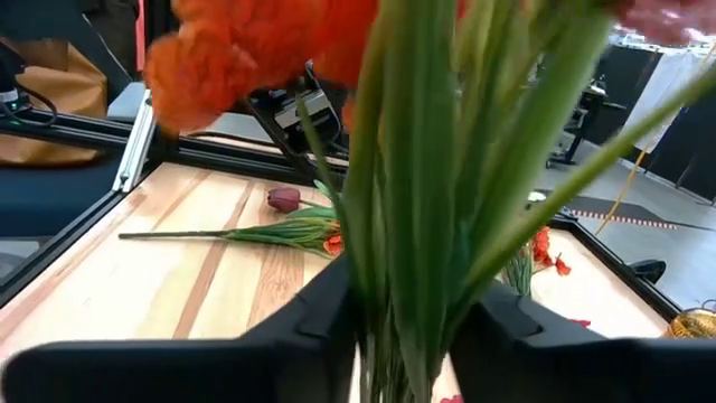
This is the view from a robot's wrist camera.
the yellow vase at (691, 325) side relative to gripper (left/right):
right
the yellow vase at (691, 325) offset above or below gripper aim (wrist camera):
16.0 centimetres down
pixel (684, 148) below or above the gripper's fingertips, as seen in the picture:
above
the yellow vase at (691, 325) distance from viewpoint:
32.5 centimetres
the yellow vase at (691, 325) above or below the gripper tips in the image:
below
